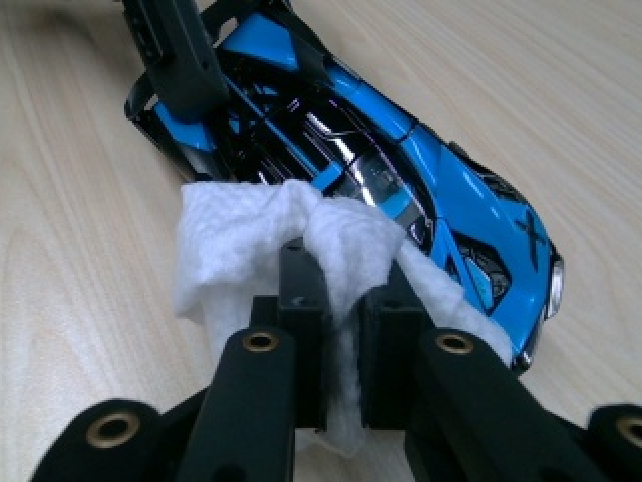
> Would the spot at pixel column 3, row 266 be more than 6 centimeters from the camera in this shot?
A) Yes
B) No
A) Yes
> Which object has the greater depth, the white wipe at column 251, row 246 or the spot at pixel column 612, row 340?
A) the spot at pixel column 612, row 340
B) the white wipe at column 251, row 246
A) the spot at pixel column 612, row 340
> What's the length of the vector from the spot at pixel column 237, row 358 to the white wipe at column 251, row 246?
A) 13 centimeters
B) 5 centimeters
C) 3 centimeters
D) 8 centimeters
C) 3 centimeters
> how far is it the spot at pixel column 289, row 219 to the spot at pixel column 388, row 31
A) 40 centimeters
B) 22 centimeters
C) 12 centimeters
B) 22 centimeters
